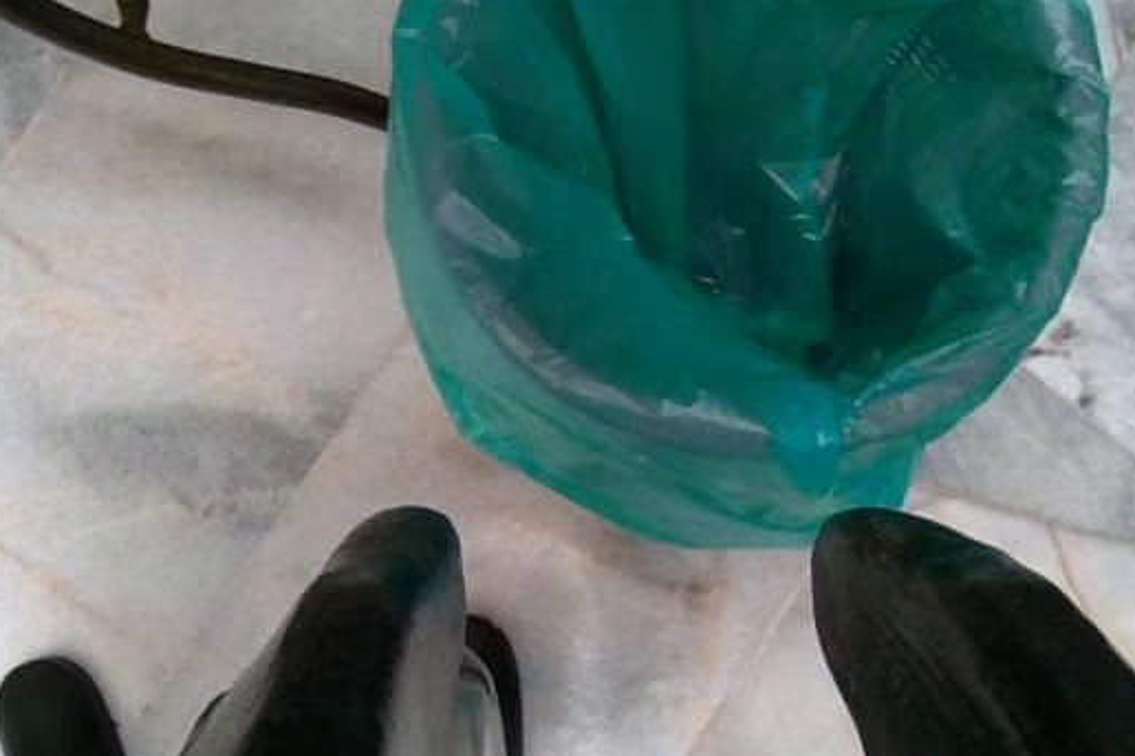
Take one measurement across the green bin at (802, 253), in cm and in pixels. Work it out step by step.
Real size ≈ 28.1 cm
Endpoints: (393, 253), (1081, 253)
Size in the image = 1081 − 393 = 688 px
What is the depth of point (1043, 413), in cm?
62.2
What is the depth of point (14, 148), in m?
0.66
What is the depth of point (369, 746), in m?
0.06
